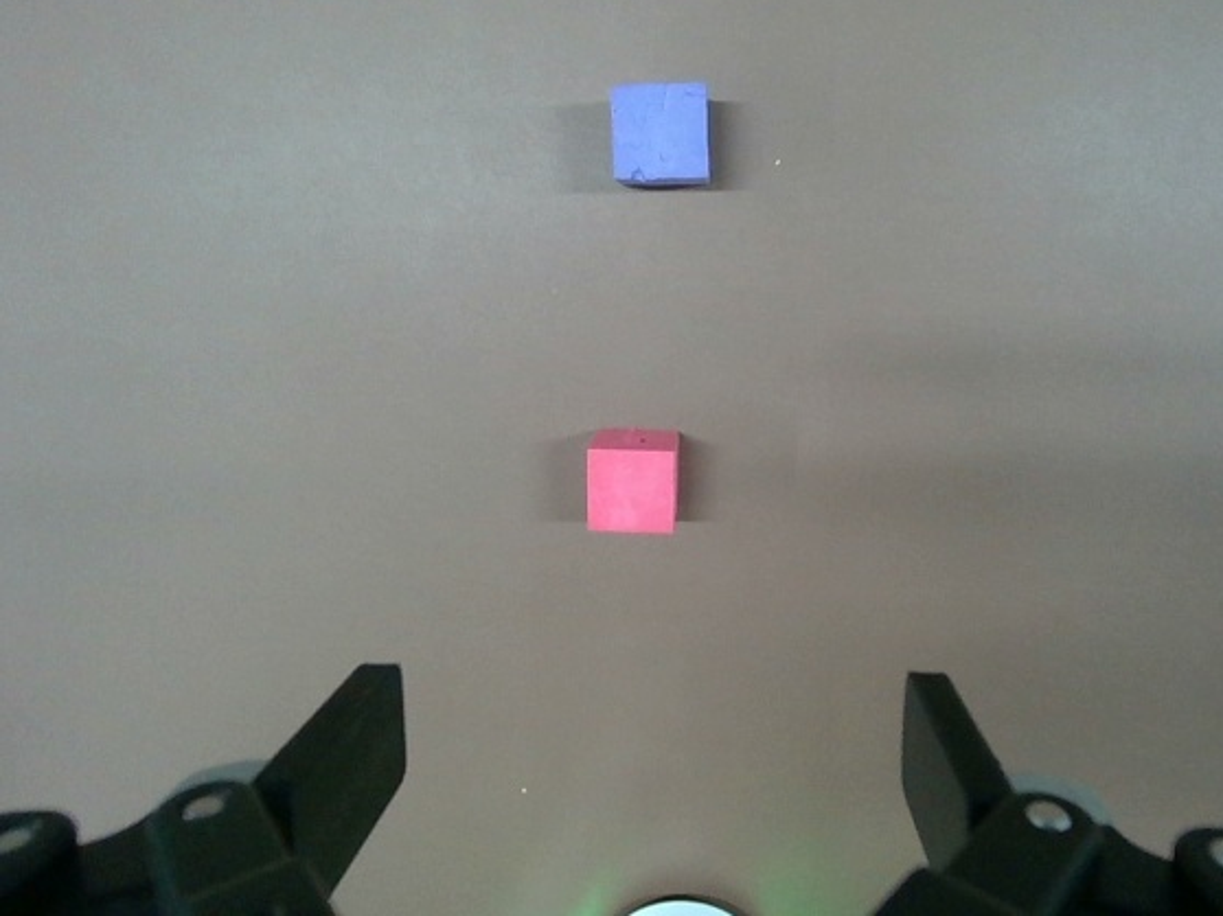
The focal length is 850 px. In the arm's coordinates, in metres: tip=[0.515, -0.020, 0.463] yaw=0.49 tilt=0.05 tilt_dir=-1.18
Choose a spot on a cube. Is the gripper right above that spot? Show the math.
Cube: pixel (660, 117)
Where the gripper would land: (698, 395)
Error right in the picture ≈ -0.018 m
Error up in the picture ≈ 0.189 m
Picture right, in the arm's axes = (cos(yaw), sin(yaw)) = (cos(0.49), sin(0.49)) = (0.882, 0.471)
Picture up, in the arm's axes = (-sin(yaw), cos(yaw)) = (-0.471, 0.882)
Move = error right · picture right + error up · picture up = -0.018 · (0.882, 0.471) + 0.189 · (-0.471, 0.882) = (-0.105, 0.158) m
Goal = tip + move = (0.515, -0.020) + (-0.105, 0.158) = (0.410, 0.138) m
Distance to move = √((-0.105)² + 0.158²) = 0.190 m
Lined up (within 0.02 m)? 0.190 ≥ 0.02, so no
